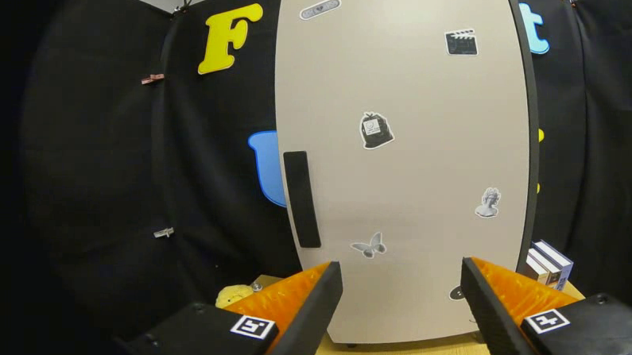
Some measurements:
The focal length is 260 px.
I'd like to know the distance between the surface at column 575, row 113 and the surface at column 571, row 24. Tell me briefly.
About 442 mm.

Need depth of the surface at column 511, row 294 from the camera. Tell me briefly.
Approximately 84 mm.

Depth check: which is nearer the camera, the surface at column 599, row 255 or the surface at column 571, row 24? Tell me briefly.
The surface at column 571, row 24 is closer to the camera.

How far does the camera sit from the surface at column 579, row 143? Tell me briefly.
Approximately 568 mm.

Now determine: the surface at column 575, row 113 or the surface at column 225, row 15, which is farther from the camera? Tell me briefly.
The surface at column 225, row 15, I'd say.

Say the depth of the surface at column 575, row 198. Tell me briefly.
Its depth is about 618 mm.

